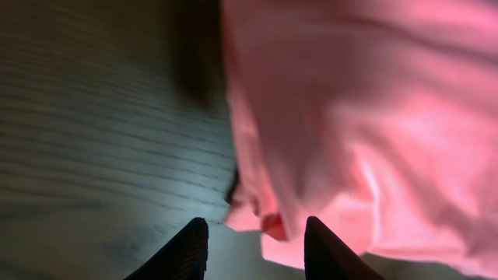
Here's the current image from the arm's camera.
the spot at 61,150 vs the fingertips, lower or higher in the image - higher
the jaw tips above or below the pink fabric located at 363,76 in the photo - below
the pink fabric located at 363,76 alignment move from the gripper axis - right: 6.0 cm and up: 4.4 cm
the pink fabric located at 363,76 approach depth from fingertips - 6.3 cm
